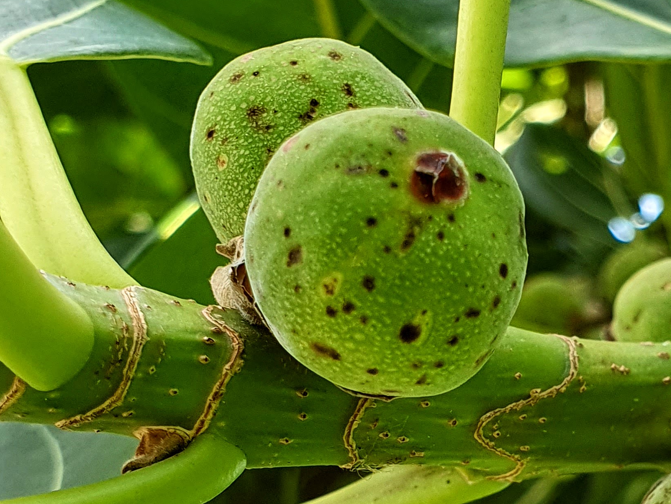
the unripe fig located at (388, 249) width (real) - 0.030 meters
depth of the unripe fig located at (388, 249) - 0.175 meters
